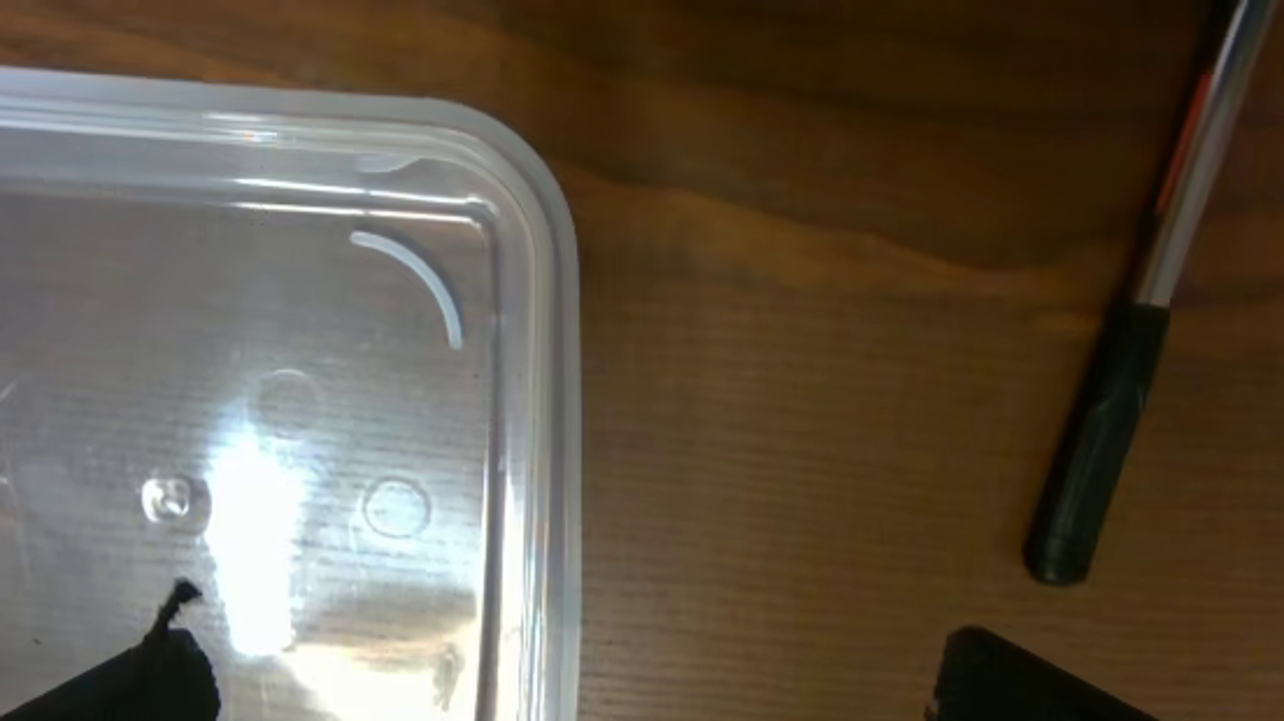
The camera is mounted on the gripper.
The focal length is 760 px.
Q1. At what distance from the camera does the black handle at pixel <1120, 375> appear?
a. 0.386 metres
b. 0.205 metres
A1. b

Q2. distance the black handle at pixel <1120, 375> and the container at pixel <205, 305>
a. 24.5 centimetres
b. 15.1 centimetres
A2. a

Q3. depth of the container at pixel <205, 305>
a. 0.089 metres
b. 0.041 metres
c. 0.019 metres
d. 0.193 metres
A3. d

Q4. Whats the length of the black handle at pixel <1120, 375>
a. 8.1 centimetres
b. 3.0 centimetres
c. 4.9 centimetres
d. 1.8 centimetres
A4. a

